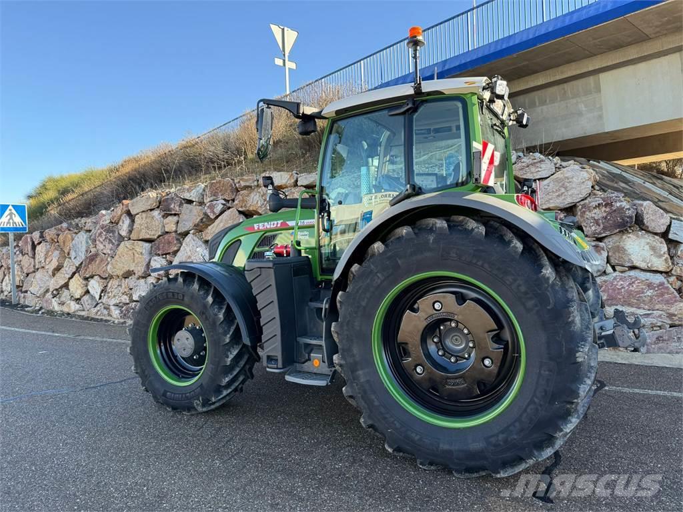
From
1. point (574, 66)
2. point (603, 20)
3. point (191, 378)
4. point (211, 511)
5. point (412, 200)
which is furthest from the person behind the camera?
point (574, 66)

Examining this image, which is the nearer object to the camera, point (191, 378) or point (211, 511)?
point (211, 511)

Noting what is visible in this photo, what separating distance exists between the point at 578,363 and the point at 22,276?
15.5 m

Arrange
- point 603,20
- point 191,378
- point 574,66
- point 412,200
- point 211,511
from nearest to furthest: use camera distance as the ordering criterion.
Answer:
point 211,511 < point 412,200 < point 191,378 < point 603,20 < point 574,66

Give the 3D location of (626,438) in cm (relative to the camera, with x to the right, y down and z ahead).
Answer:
(191, 122, 293)

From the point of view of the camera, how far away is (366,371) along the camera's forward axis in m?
2.63

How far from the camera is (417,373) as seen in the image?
264 centimetres

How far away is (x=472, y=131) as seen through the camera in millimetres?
2975

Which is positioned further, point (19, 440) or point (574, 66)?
point (574, 66)

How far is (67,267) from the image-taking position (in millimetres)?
11398

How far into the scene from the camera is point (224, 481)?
2521 millimetres

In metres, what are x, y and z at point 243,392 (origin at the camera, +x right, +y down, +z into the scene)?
(-0.90, 1.25, 4.01)

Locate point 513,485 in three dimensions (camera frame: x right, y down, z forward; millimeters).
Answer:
(943, 1253, 2387)

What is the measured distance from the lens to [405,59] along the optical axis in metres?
10.6

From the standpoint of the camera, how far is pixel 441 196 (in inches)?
103

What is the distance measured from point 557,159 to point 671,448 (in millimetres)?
5285

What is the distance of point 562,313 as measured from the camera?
2184 mm

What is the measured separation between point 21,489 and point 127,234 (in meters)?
8.65

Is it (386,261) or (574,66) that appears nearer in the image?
(386,261)

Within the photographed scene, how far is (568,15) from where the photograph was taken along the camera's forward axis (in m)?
7.45

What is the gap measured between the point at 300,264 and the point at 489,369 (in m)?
1.62

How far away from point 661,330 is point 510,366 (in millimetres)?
4561

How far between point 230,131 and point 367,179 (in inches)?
440
